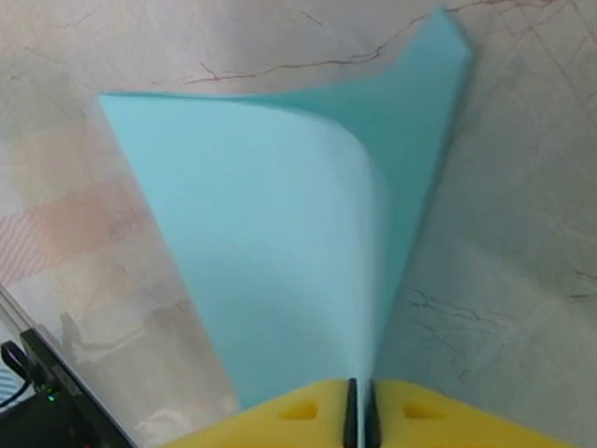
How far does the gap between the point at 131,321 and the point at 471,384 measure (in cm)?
21.3

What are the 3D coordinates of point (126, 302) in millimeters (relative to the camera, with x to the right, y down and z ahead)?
(-82, 37, 297)

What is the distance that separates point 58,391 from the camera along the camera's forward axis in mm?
477

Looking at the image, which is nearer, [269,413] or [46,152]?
[269,413]

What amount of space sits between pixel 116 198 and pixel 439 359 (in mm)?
165

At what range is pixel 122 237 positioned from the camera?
26.6 centimetres

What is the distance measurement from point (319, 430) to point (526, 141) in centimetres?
5.5

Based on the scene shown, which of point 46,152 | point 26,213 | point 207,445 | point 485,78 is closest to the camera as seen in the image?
point 207,445

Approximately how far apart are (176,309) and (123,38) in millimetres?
109

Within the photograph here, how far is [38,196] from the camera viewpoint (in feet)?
1.143

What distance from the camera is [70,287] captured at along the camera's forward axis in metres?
0.374

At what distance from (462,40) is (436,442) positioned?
0.202ft

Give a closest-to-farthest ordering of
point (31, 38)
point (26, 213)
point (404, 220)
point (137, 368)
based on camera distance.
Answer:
point (404, 220) → point (31, 38) → point (137, 368) → point (26, 213)

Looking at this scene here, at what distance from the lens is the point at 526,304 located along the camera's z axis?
106mm

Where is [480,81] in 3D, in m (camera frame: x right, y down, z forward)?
(0.030, -0.024, 0.095)

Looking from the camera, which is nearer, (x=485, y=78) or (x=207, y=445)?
(x=207, y=445)

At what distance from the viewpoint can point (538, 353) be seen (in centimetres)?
10.9

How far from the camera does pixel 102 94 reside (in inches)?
8.67

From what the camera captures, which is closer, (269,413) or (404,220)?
(269,413)

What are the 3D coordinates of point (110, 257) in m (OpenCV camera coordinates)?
(-0.088, 0.015, 0.290)

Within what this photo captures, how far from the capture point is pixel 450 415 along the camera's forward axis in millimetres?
76

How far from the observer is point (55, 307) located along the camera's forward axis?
0.432 metres
